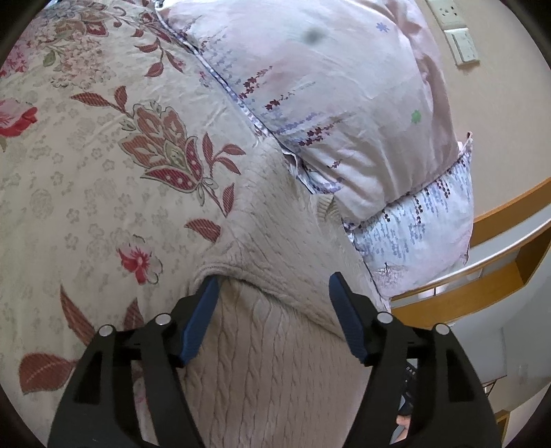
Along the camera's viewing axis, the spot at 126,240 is 9.4 cm out.
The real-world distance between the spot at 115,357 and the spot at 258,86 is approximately 27.9 cm.
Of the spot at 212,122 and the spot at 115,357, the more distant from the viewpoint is the spot at 212,122.
